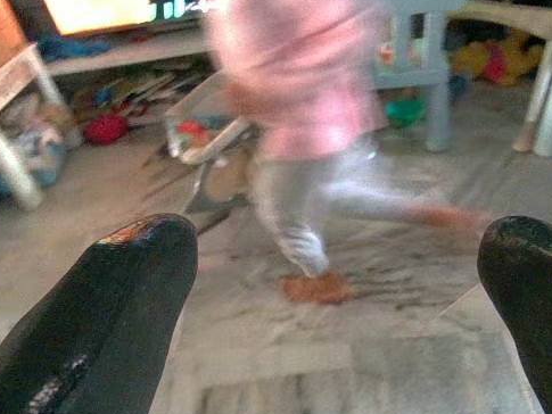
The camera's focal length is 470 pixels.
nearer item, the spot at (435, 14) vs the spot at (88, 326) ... the spot at (88, 326)
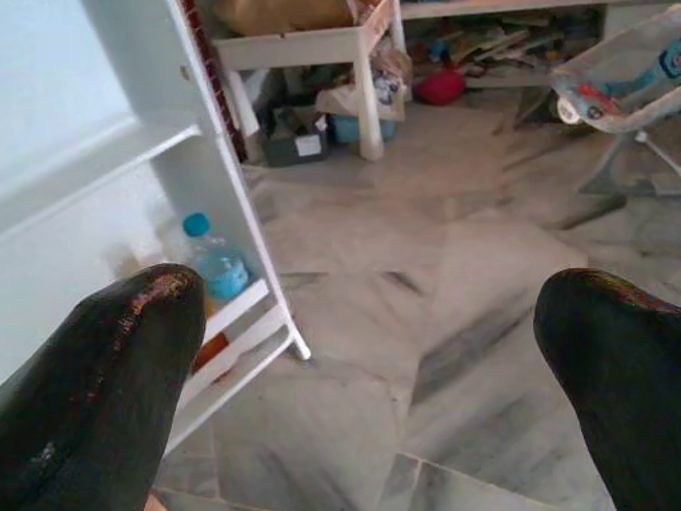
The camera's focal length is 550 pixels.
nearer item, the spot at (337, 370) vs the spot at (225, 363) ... the spot at (225, 363)
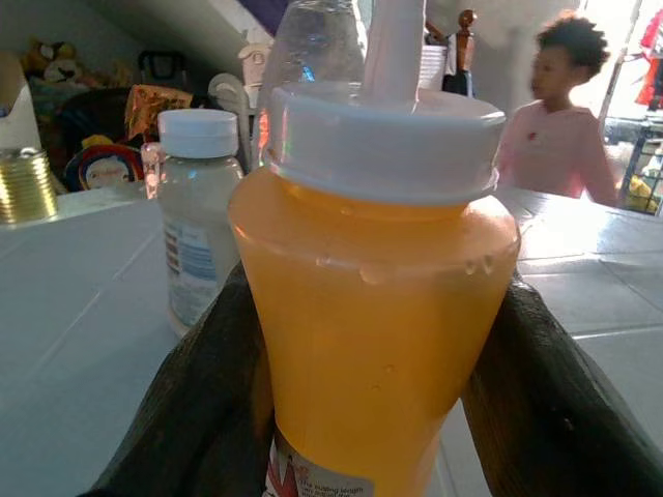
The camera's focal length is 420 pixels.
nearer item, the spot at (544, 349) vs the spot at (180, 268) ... the spot at (544, 349)
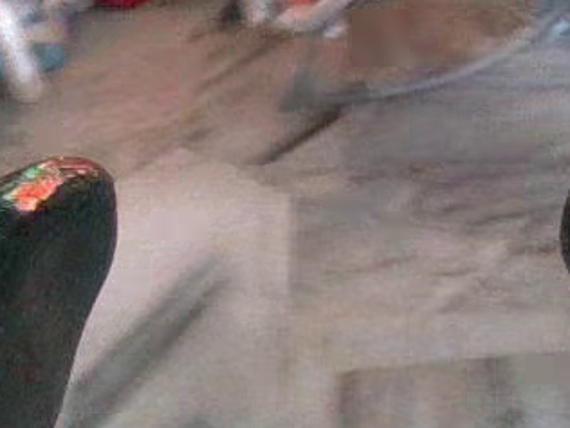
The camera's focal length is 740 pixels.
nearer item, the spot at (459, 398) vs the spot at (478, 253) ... the spot at (459, 398)
